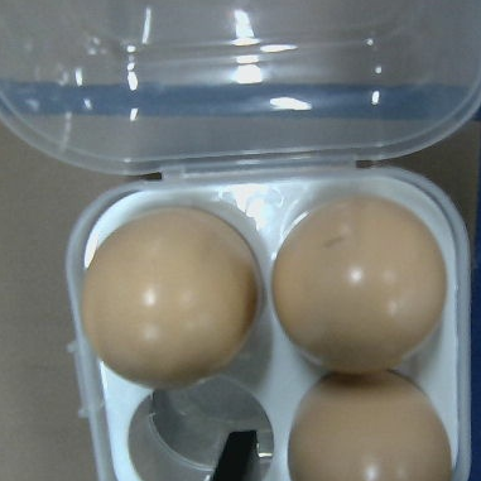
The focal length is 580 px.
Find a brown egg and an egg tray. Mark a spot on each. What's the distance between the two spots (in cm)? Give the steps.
Brown egg: pixel (369, 446), depth ≈ 13.4 cm
Egg tray: pixel (157, 437), depth ≈ 17.5 cm
Gap in the image plane ≈ 6.1 cm
Depth gap = 17.5 − 13.4 = 4.1 cm
Total distance = √(gap in the image plane² + depth gap²) = √(6.1² + 4.1²) = 7.3 cm
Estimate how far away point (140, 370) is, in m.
0.127
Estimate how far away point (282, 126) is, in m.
0.171
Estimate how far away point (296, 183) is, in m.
0.141
